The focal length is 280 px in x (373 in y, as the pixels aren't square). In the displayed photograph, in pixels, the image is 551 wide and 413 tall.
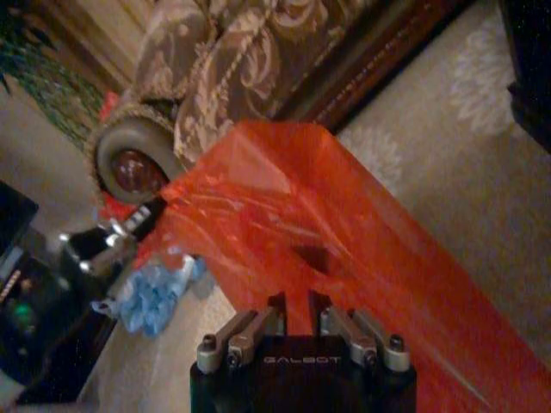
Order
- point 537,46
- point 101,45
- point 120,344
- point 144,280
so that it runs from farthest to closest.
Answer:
point 101,45 > point 120,344 > point 144,280 > point 537,46

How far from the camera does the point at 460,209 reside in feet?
2.055

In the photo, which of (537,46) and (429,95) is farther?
(429,95)

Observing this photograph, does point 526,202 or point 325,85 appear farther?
point 325,85

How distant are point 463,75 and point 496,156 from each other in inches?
9.92

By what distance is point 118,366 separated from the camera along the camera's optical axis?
158.2 centimetres

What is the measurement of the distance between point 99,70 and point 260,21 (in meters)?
2.216

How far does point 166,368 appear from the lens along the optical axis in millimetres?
1203

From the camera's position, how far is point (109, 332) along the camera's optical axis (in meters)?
1.968

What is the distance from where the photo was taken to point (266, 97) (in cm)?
84.0

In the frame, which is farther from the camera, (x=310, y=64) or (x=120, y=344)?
(x=120, y=344)

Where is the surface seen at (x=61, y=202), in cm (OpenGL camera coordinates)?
(-166.2, 5.6, -212.6)

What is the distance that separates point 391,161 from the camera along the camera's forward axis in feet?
2.734

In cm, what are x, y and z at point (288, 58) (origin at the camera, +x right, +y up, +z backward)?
(2.9, 32.6, -78.7)

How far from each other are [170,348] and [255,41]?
104.3cm

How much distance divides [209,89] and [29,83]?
1570 mm

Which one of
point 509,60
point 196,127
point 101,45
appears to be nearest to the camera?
point 509,60

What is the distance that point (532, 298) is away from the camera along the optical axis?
1.555 ft

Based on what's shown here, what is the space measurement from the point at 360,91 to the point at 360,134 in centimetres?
11.6

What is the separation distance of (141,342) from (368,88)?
4.800 feet

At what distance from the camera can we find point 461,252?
0.584 metres

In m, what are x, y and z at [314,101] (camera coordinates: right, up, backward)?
(0.122, 0.282, -0.945)

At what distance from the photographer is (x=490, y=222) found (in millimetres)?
571
